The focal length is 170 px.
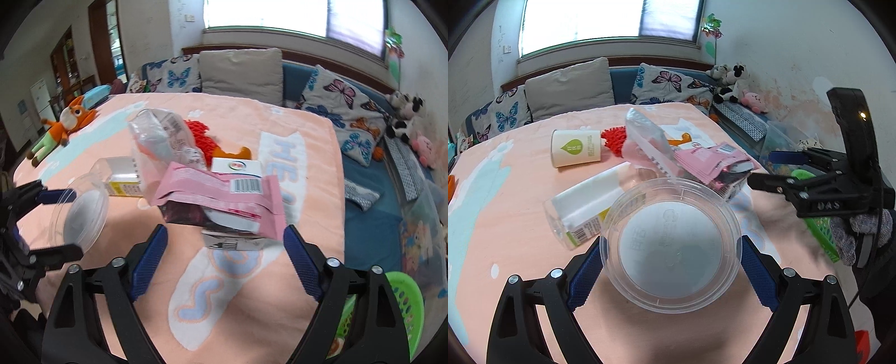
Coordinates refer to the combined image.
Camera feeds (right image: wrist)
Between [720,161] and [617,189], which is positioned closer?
[720,161]

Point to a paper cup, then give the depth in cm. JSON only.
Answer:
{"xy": [575, 147], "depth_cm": 22.7}

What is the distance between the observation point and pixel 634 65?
114.1cm

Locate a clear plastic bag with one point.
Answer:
[646,134]

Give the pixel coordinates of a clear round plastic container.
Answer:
(670, 243)

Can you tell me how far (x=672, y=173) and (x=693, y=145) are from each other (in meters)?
0.107

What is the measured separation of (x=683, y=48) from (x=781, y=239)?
2.106 m

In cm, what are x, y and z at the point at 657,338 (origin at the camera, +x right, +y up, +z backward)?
(-1.3, -13.9, -11.8)

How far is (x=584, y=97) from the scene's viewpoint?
0.853 meters

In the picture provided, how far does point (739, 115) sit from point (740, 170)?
1050mm

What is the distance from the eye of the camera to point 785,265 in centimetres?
18.3

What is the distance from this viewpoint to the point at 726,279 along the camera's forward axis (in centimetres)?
10.3

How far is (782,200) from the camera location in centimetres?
27.1

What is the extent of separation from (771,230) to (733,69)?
1.345 m

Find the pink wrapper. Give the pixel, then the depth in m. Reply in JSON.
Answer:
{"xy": [710, 162], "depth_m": 0.184}

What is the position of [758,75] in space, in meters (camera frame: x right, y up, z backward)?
(0.674, 0.889, -0.980)

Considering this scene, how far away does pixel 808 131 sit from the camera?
768 millimetres

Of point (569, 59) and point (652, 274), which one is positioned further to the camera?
point (569, 59)

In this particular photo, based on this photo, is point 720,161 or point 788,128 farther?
point 788,128

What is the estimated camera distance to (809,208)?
99mm

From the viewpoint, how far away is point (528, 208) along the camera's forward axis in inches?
7.55

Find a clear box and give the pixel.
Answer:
(582, 207)
